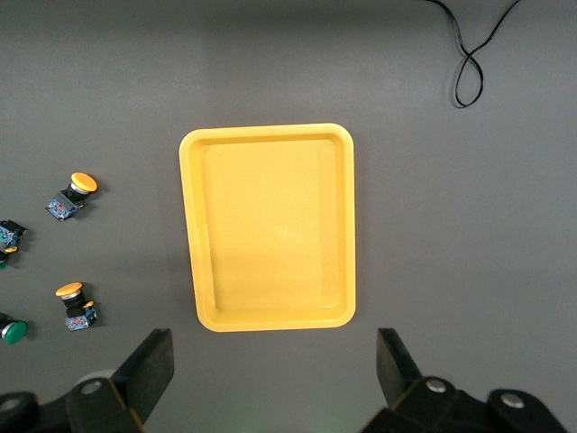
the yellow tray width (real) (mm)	267
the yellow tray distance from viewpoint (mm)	581
